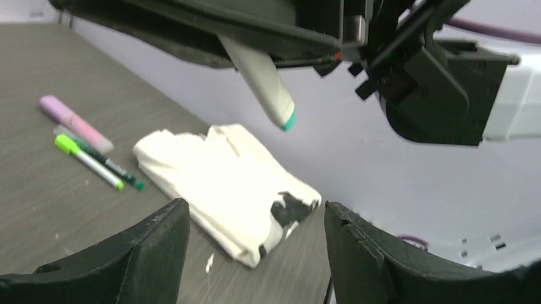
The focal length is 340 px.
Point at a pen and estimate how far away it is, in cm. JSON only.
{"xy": [64, 143], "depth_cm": 42.5}
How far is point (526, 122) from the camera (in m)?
0.207
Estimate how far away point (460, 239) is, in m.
0.618
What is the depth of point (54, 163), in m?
0.406
